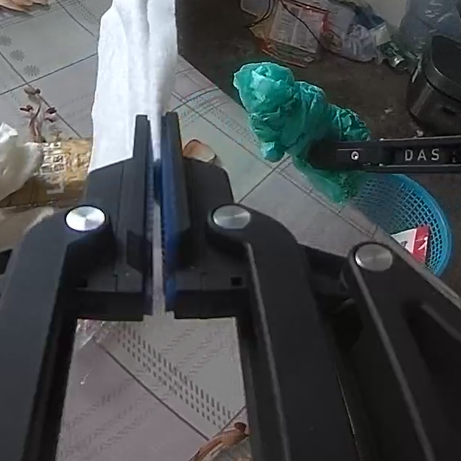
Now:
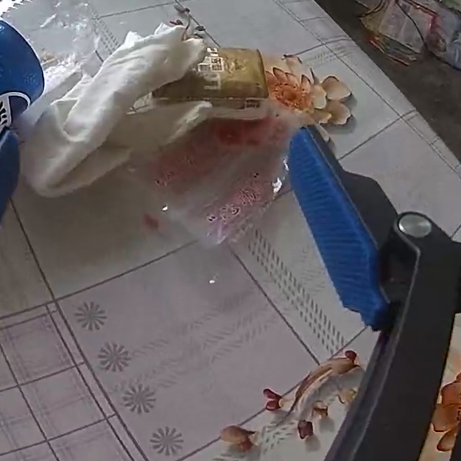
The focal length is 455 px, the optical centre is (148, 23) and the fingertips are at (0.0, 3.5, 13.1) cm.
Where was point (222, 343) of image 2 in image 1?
[107, 434]
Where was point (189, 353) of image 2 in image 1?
[77, 447]
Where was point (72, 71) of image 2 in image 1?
out of view
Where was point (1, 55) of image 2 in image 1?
out of view
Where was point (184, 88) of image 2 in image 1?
[28, 196]
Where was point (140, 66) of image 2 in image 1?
out of view
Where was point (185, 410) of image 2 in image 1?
out of view
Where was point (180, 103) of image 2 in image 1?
[26, 210]
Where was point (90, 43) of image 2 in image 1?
out of view
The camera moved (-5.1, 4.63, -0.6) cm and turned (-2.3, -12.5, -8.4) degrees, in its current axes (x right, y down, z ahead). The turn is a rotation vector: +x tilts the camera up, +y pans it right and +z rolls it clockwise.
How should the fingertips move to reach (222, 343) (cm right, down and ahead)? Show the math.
Match in image 1: (107, 434)
Lens distortion: too large to triangulate
Depth by eye ≈ 17.8 cm
Right of the camera ≈ 3.6 cm
Down from the camera ≈ 15.5 cm
From the fingertips = (right, down, depth) - fingertips = (3.6, 15.5, 17.8) - (0.0, 3.5, 13.1) = (3.6, 12.0, 4.7) cm
If I closed now, would that point be between the fingertips? no
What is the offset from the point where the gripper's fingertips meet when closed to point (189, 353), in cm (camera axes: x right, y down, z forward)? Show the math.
Match in image 1: (77, 447)
Lens distortion: too large to triangulate
Depth by eye ≈ 17.3 cm
Right of the camera ≈ 2.0 cm
Down from the camera ≈ 15.7 cm
From the fingertips = (right, down, depth) - fingertips = (2.0, 15.7, 17.3) - (0.0, 3.5, 13.1) = (2.0, 12.2, 4.2) cm
If I closed now, would that point be between the fingertips? no
